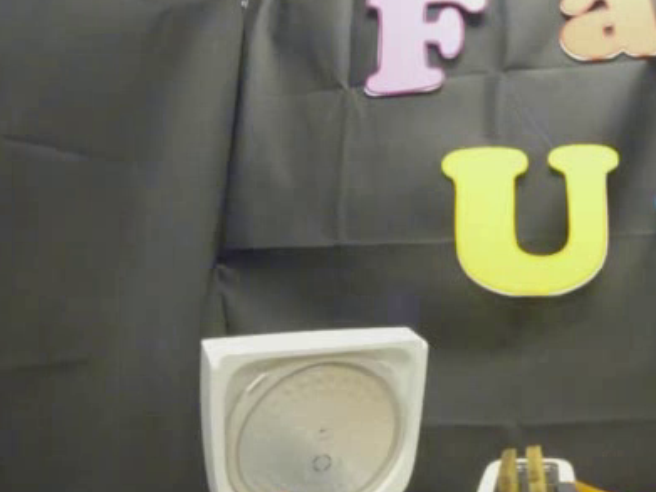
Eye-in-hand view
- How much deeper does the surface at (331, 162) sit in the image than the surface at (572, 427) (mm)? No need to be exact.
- Approximately 322 millimeters
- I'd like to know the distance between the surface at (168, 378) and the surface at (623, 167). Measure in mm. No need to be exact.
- Approximately 1078 millimeters
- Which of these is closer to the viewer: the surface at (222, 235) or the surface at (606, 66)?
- The surface at (606, 66)
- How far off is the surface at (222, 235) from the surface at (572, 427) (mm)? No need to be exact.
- Approximately 942 millimeters
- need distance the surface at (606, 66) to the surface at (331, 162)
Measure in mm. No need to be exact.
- Approximately 670 millimeters
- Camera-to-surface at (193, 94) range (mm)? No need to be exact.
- Approximately 1263 millimeters
